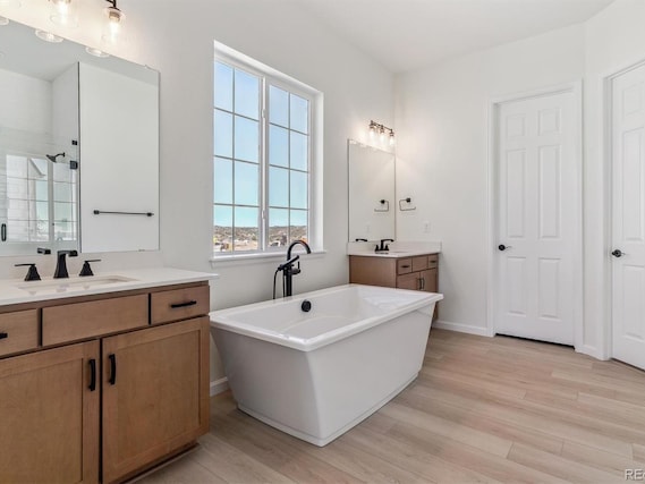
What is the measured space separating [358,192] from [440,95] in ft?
4.75

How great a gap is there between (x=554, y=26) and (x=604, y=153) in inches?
49.7

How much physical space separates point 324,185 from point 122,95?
1755 mm

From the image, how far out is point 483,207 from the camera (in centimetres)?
372

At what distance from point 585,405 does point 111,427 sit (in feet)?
8.45

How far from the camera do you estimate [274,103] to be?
3.01 metres

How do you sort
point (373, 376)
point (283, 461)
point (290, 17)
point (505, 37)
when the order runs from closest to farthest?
point (283, 461) → point (373, 376) → point (290, 17) → point (505, 37)

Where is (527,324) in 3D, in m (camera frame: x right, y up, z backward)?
(2.02, -0.81, -3.56)

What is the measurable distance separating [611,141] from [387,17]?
2.15m

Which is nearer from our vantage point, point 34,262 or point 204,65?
point 34,262

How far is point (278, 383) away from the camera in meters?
1.90

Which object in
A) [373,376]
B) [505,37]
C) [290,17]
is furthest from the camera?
[505,37]

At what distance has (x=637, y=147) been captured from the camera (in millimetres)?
2771

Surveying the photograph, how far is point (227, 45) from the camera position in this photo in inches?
99.2

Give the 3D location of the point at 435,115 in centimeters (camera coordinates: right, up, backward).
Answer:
(126, 140, -404)

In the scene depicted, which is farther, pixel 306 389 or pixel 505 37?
pixel 505 37

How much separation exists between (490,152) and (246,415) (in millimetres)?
3228

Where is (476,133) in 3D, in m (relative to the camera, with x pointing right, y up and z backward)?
(1.59, 1.12, -3.75)

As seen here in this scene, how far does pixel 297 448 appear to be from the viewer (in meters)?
1.83

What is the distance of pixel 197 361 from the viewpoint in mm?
1801

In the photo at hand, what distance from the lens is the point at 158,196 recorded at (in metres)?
2.19

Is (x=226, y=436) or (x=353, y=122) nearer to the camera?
(x=226, y=436)

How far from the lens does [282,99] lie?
3.07 metres
